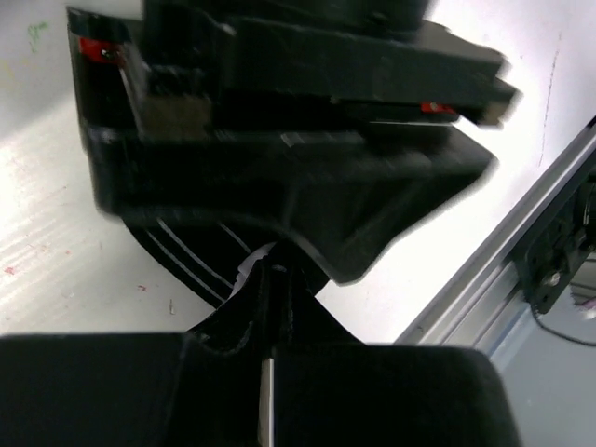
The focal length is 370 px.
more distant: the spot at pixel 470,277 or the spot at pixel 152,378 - the spot at pixel 470,277
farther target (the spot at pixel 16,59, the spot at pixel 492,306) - the spot at pixel 492,306
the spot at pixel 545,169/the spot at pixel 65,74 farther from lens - the spot at pixel 545,169
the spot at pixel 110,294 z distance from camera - 5 inches
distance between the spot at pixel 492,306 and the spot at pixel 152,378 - 11 inches
